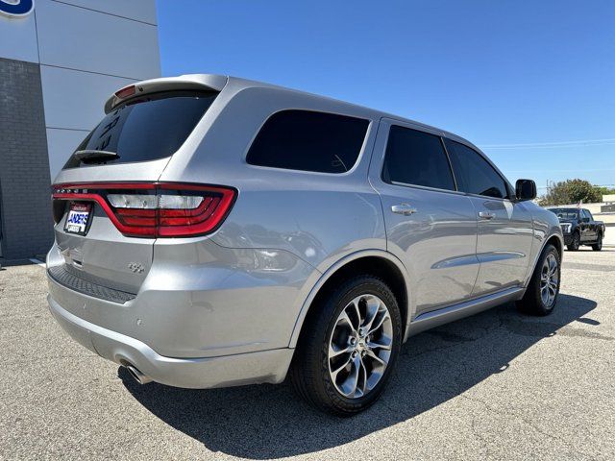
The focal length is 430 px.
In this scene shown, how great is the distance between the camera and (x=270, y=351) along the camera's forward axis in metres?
2.11

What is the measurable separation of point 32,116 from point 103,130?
358 inches

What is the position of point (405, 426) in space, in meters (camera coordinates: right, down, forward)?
(0.56, 1.12, 2.42)

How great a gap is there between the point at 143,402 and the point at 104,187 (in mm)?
1421

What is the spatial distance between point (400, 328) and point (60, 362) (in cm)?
268

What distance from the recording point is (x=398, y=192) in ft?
9.32

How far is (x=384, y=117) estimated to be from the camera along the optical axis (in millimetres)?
3039

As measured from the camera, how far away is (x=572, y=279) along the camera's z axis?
7.49 meters

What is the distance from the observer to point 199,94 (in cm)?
223

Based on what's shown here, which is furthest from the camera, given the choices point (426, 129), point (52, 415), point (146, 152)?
point (426, 129)

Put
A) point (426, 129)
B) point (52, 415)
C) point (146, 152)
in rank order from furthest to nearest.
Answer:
point (426, 129) > point (52, 415) > point (146, 152)

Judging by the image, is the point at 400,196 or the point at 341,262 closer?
the point at 341,262

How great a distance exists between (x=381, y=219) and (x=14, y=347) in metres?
3.43

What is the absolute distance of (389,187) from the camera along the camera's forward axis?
9.18 feet

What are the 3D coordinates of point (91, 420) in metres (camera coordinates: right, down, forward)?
(-1.25, 1.10, 2.48)

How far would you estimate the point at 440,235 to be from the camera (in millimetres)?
3094

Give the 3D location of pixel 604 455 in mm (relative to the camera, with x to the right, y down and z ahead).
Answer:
(1506, 1141, 2158)

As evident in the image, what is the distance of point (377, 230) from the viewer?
2578 mm

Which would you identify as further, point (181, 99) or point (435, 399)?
point (435, 399)

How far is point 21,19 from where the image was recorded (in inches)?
383

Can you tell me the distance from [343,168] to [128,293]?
4.56 feet

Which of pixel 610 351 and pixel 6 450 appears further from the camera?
pixel 610 351

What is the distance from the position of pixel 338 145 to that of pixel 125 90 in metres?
1.34
